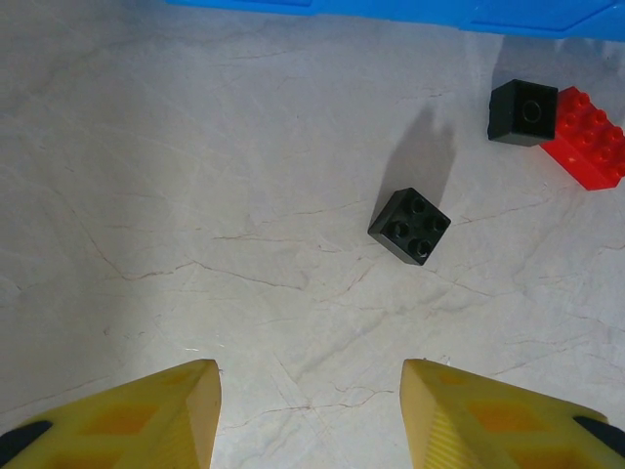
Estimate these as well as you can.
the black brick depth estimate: 20.7 cm
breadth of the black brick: 3.5 cm
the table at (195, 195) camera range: 20.2 cm
